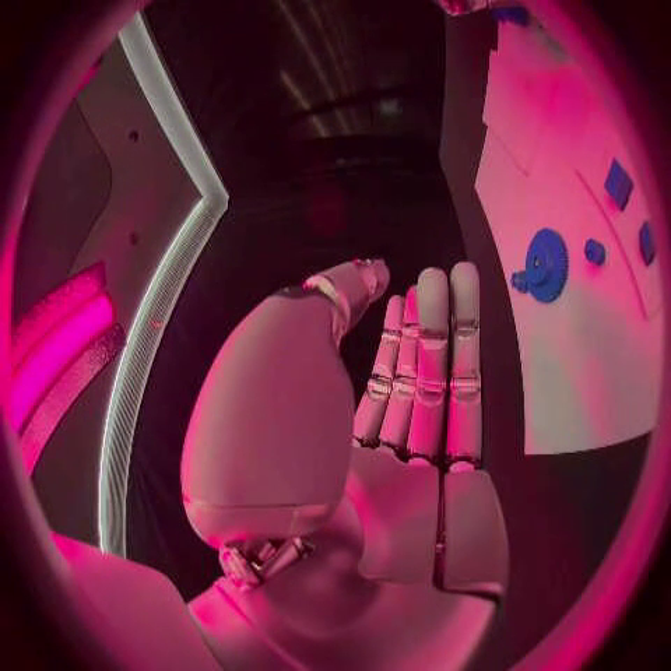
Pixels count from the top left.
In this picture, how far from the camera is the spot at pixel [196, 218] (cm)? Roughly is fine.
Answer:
114 cm
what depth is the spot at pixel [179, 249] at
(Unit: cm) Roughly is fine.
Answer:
105 cm
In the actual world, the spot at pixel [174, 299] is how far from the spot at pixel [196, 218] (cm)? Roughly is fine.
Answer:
56 cm
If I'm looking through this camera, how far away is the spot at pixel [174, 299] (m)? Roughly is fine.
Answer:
1.00 m
